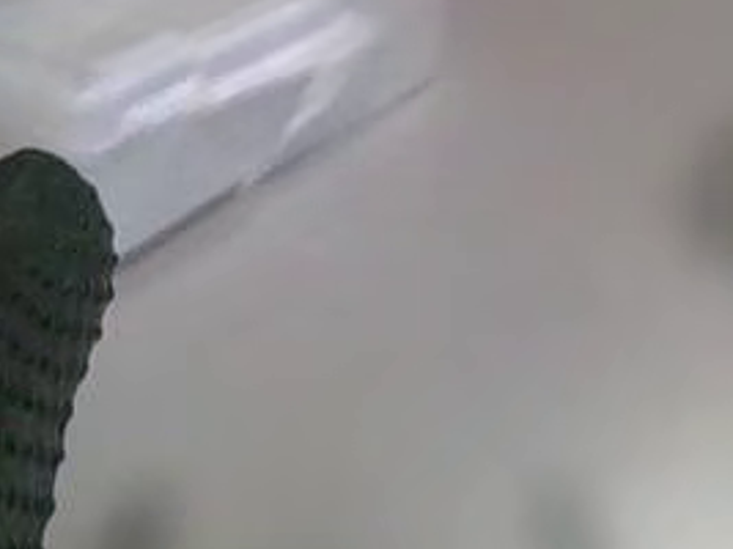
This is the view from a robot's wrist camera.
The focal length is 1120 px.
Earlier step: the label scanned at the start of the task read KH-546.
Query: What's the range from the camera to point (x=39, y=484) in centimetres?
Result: ~8.7 cm.
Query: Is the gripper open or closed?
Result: Can't tell; only one finger is clearly visible.
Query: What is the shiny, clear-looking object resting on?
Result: The shiny, clear-looking object is on a plain greyish surface.
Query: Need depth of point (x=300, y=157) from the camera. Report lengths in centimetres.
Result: ~31.8 cm.
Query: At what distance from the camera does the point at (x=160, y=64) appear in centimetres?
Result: ~29.0 cm.
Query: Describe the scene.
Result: A dark, ridged gripper finger comes in from the left edge over a plain greyish surface. Near the top left is a shiny, pale object that looks like clear plastic, with bright reflections and a dark line along its lower edge. The rest of the view is mostly empty, with a few blurry dark patches near the edges.
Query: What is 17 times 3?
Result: 51
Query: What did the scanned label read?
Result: The scanned label read KH-546.
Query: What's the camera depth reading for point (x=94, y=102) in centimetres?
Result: ~27.4 cm.
